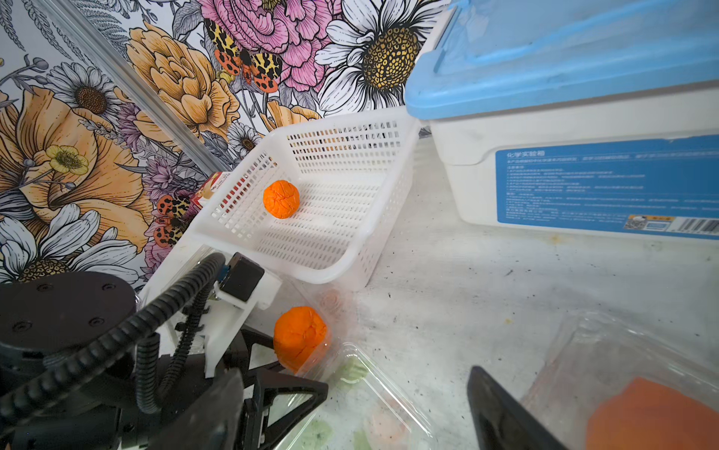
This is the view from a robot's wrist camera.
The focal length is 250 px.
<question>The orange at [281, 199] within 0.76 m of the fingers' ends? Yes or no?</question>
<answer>Yes.</answer>
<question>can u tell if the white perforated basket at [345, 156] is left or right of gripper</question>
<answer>Left.</answer>
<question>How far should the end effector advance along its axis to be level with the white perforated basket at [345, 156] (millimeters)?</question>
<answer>About 419 mm.</answer>
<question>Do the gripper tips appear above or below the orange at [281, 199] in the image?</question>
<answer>Below.</answer>
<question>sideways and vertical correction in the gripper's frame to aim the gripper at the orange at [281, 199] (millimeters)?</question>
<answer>Left: 137 mm / down: 67 mm.</answer>
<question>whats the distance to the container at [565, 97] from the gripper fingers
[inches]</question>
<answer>About 7.8 in.</answer>
